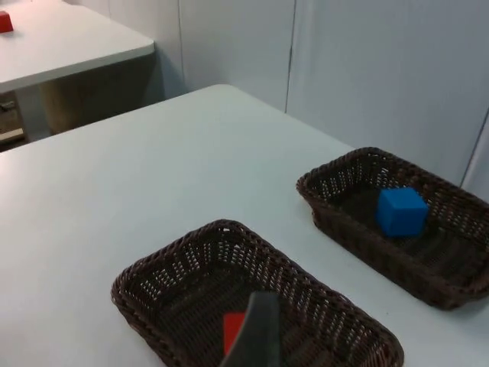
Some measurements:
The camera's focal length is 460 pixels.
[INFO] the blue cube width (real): 6.9 centimeters
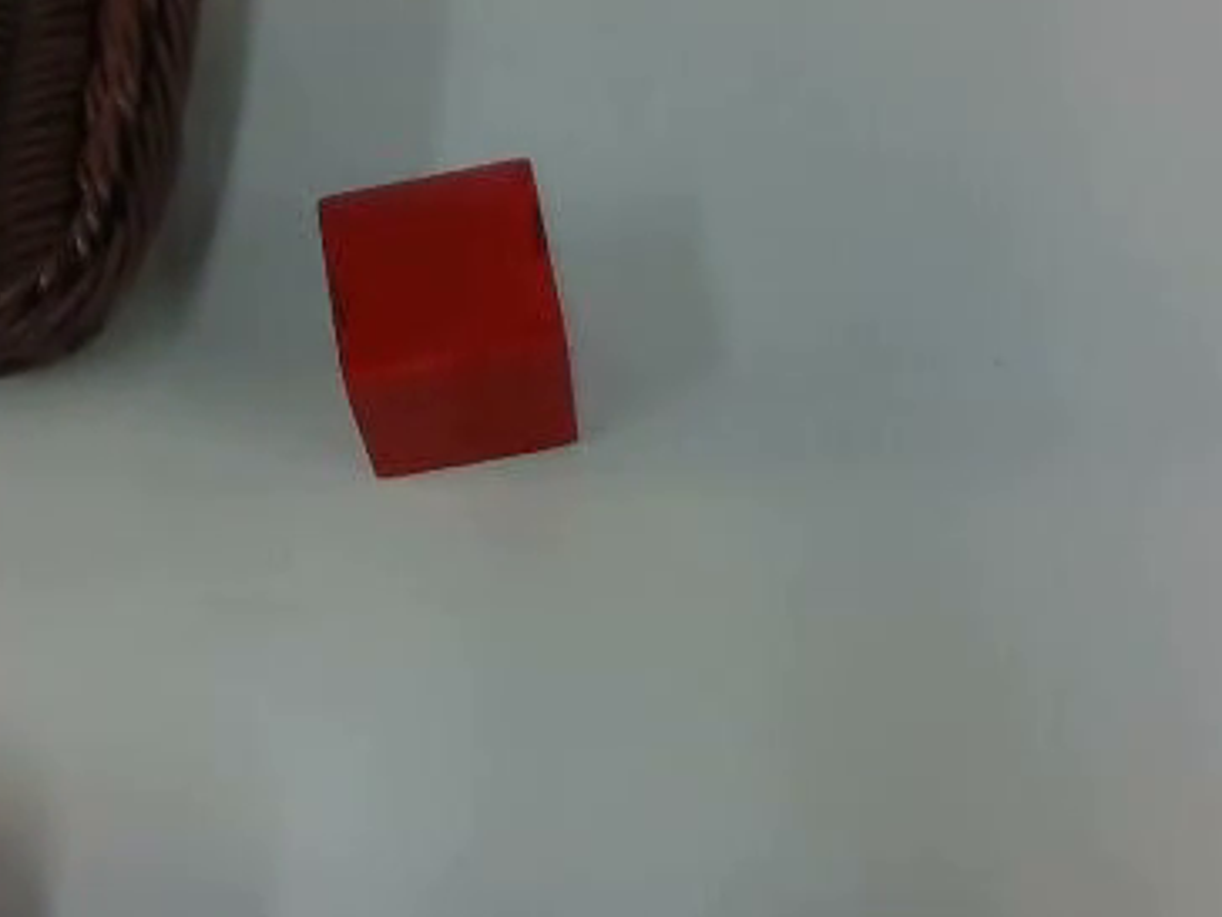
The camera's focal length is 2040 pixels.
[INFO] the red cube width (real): 4.8 centimeters
